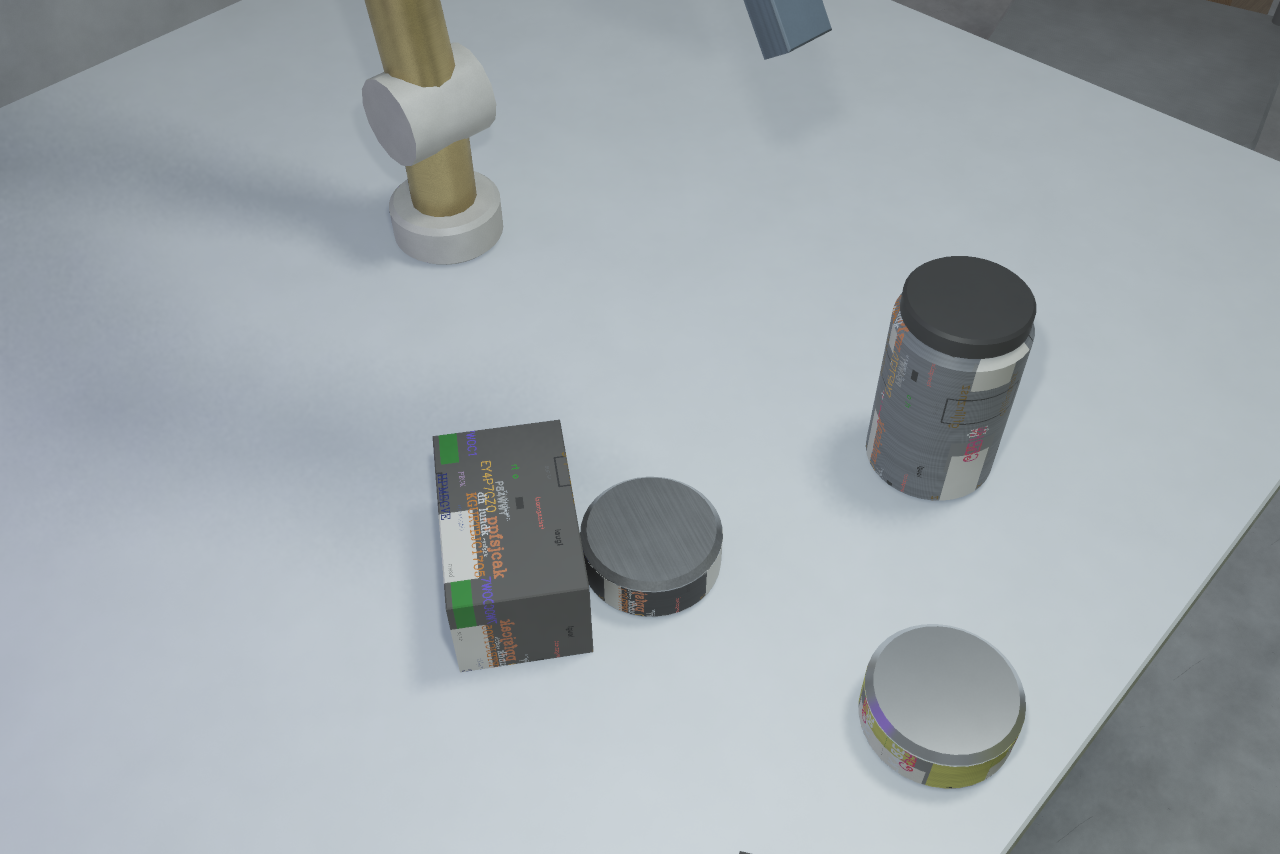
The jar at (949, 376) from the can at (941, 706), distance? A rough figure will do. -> About 0.18 meters
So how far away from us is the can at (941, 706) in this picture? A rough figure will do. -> About 0.63 meters
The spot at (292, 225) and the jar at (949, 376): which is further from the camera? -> The spot at (292, 225)
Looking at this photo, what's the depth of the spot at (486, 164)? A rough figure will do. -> About 1.01 meters
